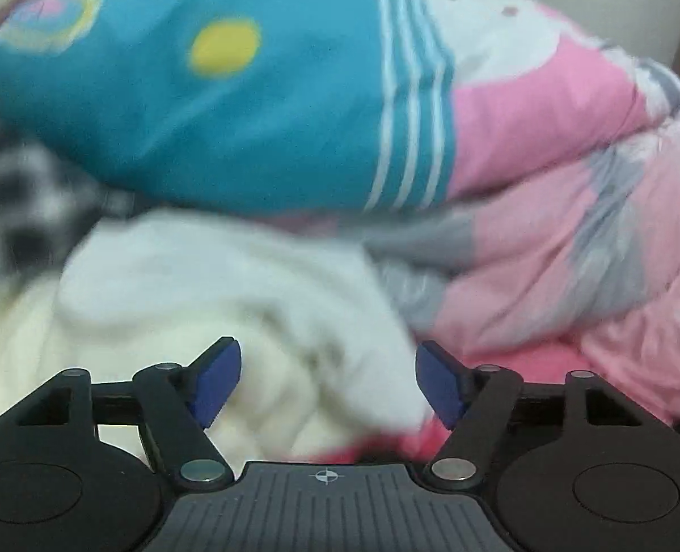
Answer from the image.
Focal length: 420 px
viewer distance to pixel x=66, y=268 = 9 in
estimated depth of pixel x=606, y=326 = 16 in
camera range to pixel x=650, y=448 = 2 in
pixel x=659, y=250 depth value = 15 in
